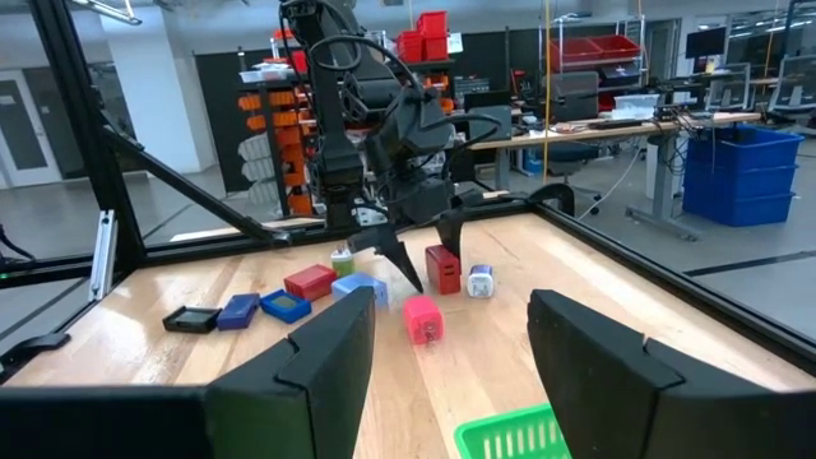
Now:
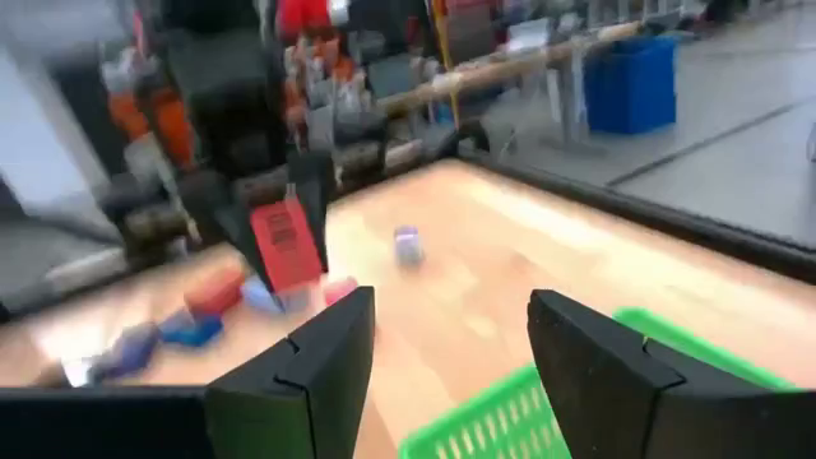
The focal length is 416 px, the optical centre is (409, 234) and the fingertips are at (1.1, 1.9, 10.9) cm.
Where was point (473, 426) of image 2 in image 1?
[516, 433]
